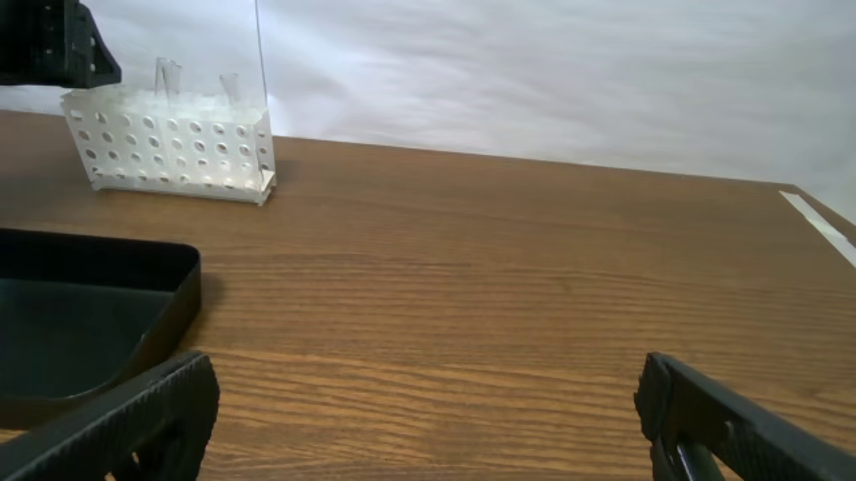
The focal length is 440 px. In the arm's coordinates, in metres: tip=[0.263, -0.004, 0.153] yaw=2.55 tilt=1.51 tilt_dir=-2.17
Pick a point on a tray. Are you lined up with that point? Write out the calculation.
Tray: at (80, 307)
Going straight down, the gripper lands: below the picture
Error right in the picture ≈ -0.243 m
Error up in the picture ≈ 0.173 m
Picture right, in the arm's axes = (cos(yaw), sin(yaw)) = (cos(2.55), sin(2.55)) = (-0.830, 0.558)
Picture up, in the arm's axes = (-sin(yaw), cos(yaw)) = (-0.558, -0.830)
Move = error right × picture right + error up × picture up = -0.243 × (-0.830, 0.558) + 0.173 × (-0.558, -0.830) = (0.105, -0.279) m
Goal = tip + move = (0.263, -0.004) + (0.105, -0.279) = (0.368, -0.283) m
Length of the move = √(0.105² + (-0.279)²) = 0.298 m
Lined up (within 0.02 m)? 0.298 ≥ 0.02, so no
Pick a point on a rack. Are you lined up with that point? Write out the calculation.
Rack: at (169, 140)
Going straight down, the gripper lands: below the picture
Error right in the picture ≈ -0.248 m
Error up in the picture ≈ 0.339 m
Picture right, in the arm's axes = (cos(yaw), sin(yaw)) = (cos(2.55), sin(2.55)) = (-0.830, 0.558)
Picture up, in the arm's axes = (-sin(yaw), cos(yaw)) = (-0.558, -0.830)
Move = error right × picture right + error up × picture up = -0.248 × (-0.830, 0.558) + 0.339 × (-0.558, -0.830) = (0.017, -0.420) m
Goal = tip + move = (0.263, -0.004) + (0.017, -0.420) = (0.280, -0.424) m
Length of the move = √(0.017² + (-0.420)²) = 0.420 m
Lined up (within 0.02 m)? 0.420 ≥ 0.02, so no
